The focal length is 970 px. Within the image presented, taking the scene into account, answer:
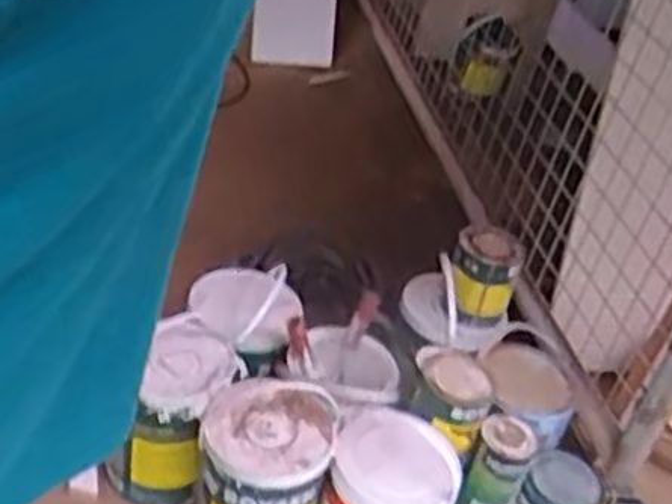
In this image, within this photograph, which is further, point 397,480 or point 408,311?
point 408,311

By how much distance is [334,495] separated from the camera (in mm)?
1293

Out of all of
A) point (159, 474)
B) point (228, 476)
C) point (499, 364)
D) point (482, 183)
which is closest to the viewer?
point (228, 476)

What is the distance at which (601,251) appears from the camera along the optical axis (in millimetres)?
1542

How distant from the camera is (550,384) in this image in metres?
1.49

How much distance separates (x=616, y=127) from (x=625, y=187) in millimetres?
102

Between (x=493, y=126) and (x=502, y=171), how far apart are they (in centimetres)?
11.8

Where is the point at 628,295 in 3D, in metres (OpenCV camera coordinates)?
(0.441, 0.065, 1.470)

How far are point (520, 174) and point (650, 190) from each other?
1.335ft

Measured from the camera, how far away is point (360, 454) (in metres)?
1.35

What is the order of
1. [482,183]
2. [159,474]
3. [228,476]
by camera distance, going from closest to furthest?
1. [228,476]
2. [159,474]
3. [482,183]

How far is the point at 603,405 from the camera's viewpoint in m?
1.51

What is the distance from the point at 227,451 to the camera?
126.6 cm

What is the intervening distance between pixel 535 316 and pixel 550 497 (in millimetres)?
382

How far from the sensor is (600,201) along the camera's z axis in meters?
1.55

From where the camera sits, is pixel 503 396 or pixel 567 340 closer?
pixel 503 396

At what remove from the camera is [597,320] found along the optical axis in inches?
60.99

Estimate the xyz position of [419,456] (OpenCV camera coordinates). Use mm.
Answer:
(113, 279, 1322)

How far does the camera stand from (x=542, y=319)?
5.508ft

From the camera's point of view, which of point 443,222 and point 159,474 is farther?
point 443,222

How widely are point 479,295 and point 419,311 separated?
0.10 meters

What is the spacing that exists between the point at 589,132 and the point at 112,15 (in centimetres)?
148.8

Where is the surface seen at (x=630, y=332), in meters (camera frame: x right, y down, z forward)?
(0.443, 0.122, 1.470)
